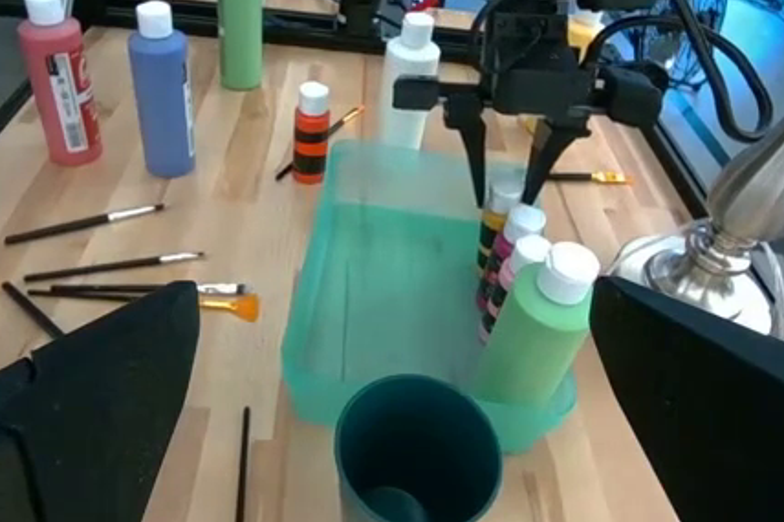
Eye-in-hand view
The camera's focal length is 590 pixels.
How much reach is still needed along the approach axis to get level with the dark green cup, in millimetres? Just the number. 177
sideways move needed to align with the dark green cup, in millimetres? 26 to the right
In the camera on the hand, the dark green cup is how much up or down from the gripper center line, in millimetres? 193 down
